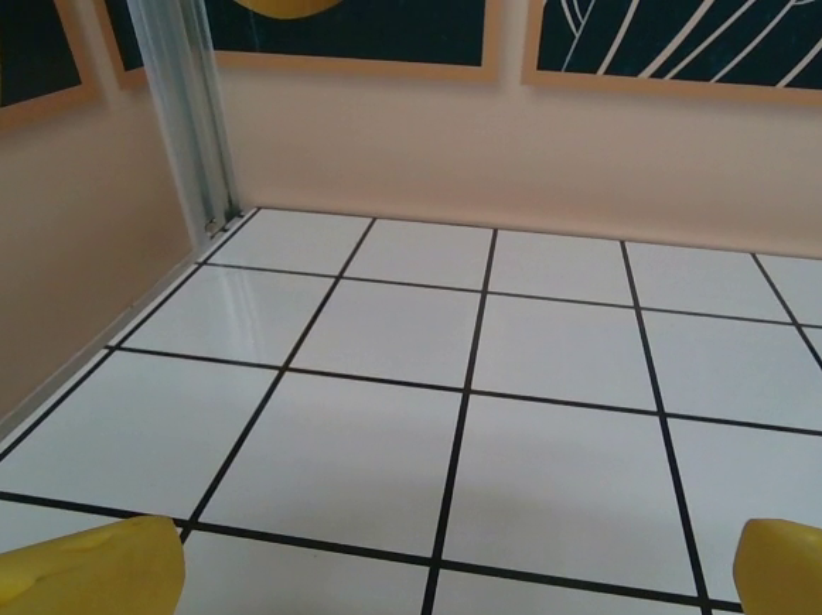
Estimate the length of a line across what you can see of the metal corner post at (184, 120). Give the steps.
Physical size ≈ 5.1 cm
Edge pixels: (159, 127), (221, 110)
Apparent size = sqrt((221 - 159)^2 + (127 - 110)^2) = 64 px
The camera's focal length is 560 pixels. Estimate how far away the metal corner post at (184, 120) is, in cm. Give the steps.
Distance = focal length * physical size / apparent size = 560 * 5.1 / 64 = 44.6 cm
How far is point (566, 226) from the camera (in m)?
0.486
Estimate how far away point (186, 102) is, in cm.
44.3
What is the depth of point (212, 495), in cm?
23.5
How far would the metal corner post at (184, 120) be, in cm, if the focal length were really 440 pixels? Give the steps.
Distance = focal length * physical size / apparent size = 440 * 5.1 / 64 = 35.1 cm
